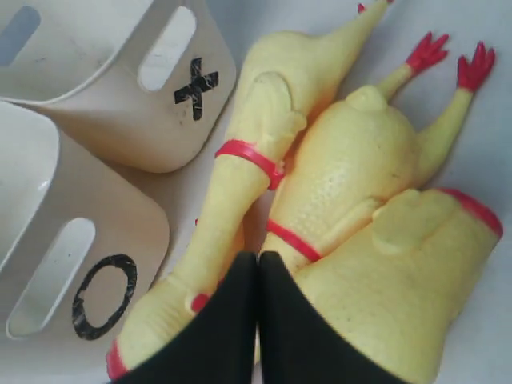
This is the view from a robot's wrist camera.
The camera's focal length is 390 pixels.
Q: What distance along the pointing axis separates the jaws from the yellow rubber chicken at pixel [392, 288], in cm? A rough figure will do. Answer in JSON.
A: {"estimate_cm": 6}
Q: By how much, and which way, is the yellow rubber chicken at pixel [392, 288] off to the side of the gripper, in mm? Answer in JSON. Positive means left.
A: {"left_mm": -67}
